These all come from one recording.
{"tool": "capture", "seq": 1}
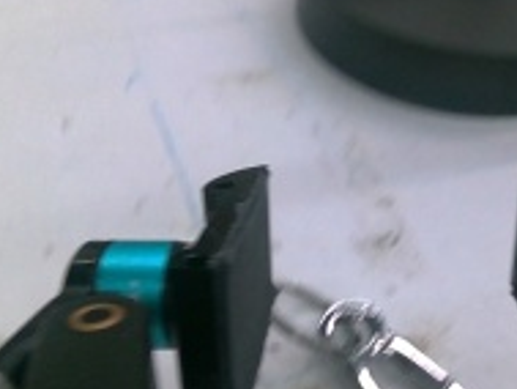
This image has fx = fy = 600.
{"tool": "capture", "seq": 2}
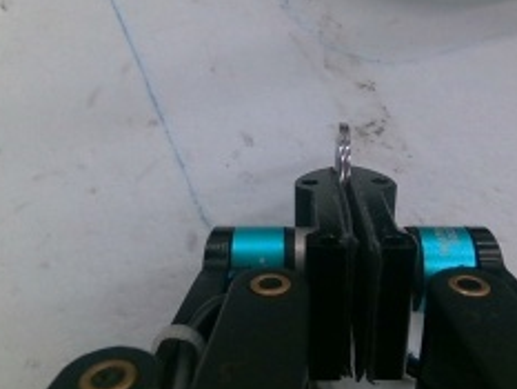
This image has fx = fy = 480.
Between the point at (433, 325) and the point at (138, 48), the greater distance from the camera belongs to the point at (138, 48).
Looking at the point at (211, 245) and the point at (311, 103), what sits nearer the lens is the point at (211, 245).
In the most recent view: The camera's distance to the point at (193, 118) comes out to 14 centimetres.
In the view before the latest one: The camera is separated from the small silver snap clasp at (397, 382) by 15 centimetres.
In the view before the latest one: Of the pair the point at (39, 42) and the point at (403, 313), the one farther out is the point at (39, 42).
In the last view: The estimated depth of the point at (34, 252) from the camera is 12 centimetres.
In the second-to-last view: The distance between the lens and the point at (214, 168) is 21 centimetres.
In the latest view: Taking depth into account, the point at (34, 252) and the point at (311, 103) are 8 centimetres apart.
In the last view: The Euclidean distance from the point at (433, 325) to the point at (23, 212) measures 10 centimetres.
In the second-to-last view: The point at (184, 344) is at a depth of 8 centimetres.
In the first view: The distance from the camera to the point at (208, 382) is 8 centimetres.
